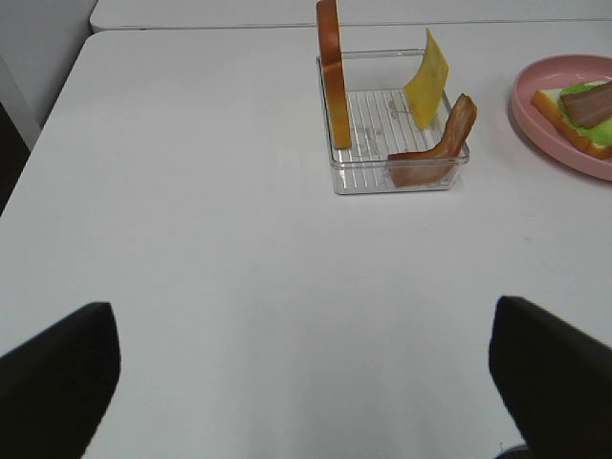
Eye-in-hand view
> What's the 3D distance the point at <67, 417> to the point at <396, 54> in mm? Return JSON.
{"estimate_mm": 544}
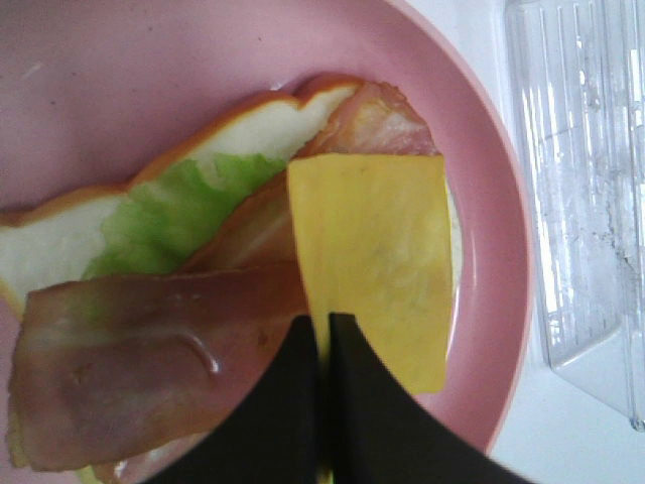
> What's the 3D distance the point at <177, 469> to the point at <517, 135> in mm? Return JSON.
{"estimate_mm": 199}
